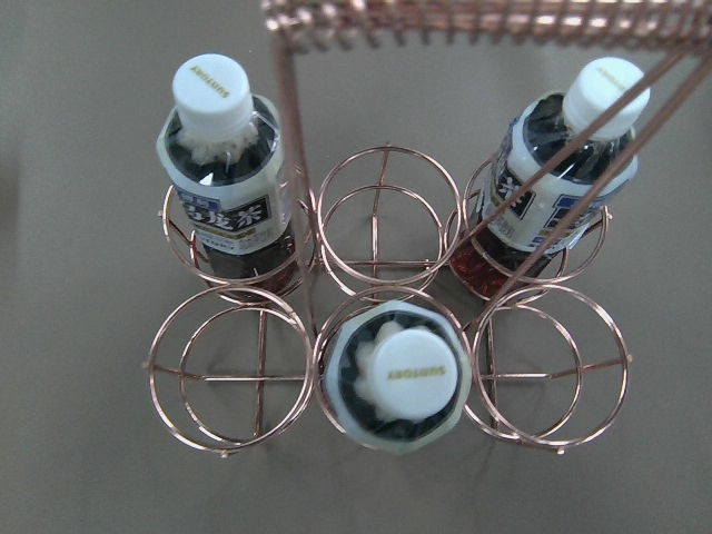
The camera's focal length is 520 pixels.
hey which is further back, the spot at (565, 144) or the spot at (650, 238)
The spot at (650, 238)
What's the camera depth reading for the spot at (83, 140), in inches? Round it.
About 17 inches
At what distance from the camera does the spot at (630, 423) appear, in inches? Round it.
About 15 inches
